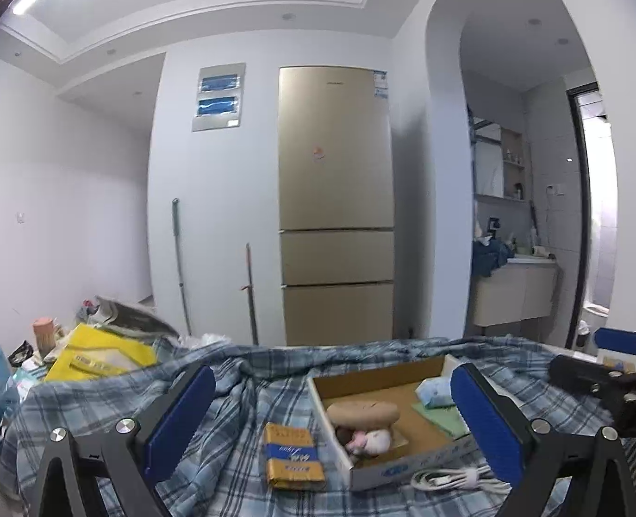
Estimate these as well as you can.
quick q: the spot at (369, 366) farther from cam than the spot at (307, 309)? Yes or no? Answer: No
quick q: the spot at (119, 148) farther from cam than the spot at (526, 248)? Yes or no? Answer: Yes
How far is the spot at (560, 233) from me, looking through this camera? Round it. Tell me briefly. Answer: Close to 1.6 metres.
